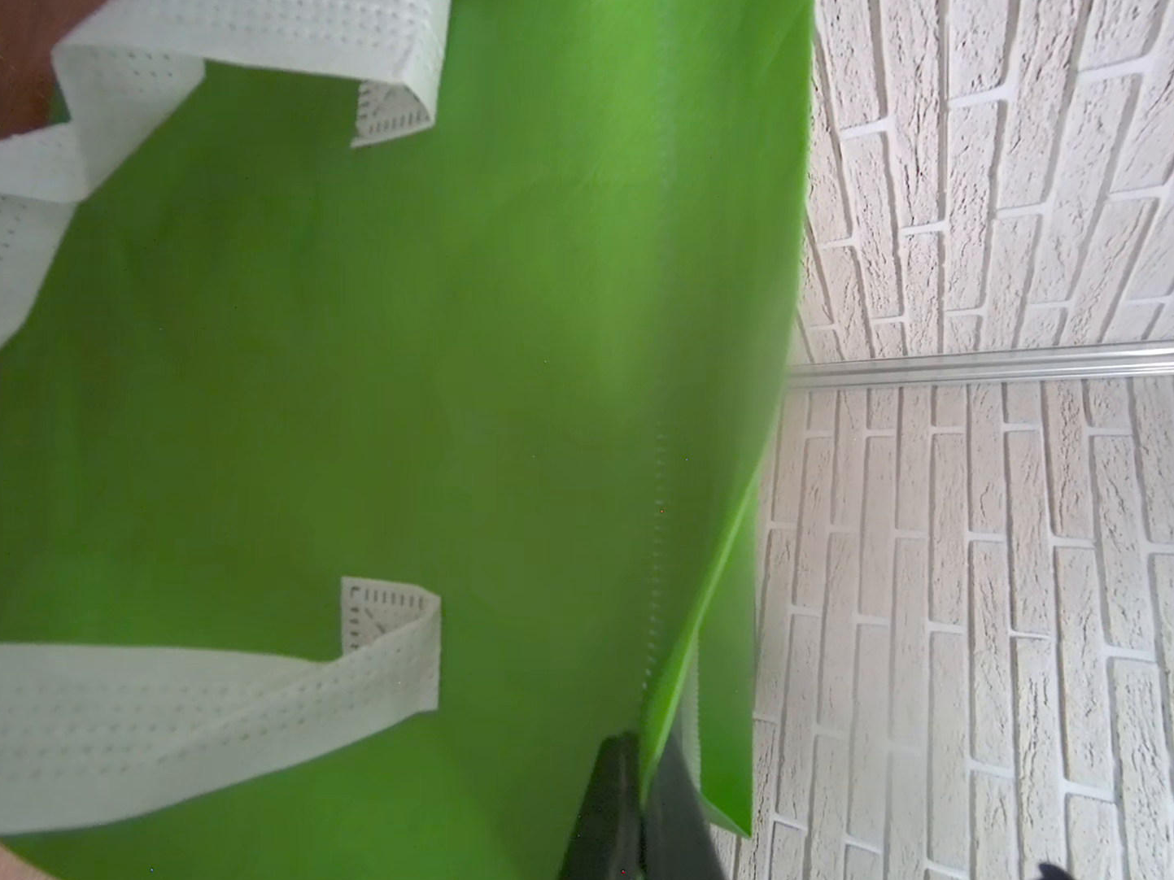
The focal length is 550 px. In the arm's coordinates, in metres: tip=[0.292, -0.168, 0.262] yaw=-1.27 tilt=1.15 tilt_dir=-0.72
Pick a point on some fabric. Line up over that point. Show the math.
Fabric: at (423, 361)
Where the gripper would land: (583, 737)
Gap right in the image: about -0.010 m
Gap up in the image: about 0.067 m
Image right, in the arm's axes = (cos(yaw), sin(yaw)) = (cos(-1.27), sin(-1.27)) = (0.296, -0.955)
Image up, in the arm's axes = (-sin(yaw), cos(yaw)) = (0.955, 0.296)
Move = gap right * image right + gap up * image up = -0.010 * (0.296, -0.955) + 0.067 * (0.955, 0.296) = (0.061, 0.029) m
New position = tip + move = (0.292, -0.168) + (0.061, 0.029) = (0.353, -0.139) m
Length of the move = sqrt(0.061^2 + 0.029^2) = 0.068 m
Lined up to begin with (within 0.02 m)? 0.068 >= 0.02, so no
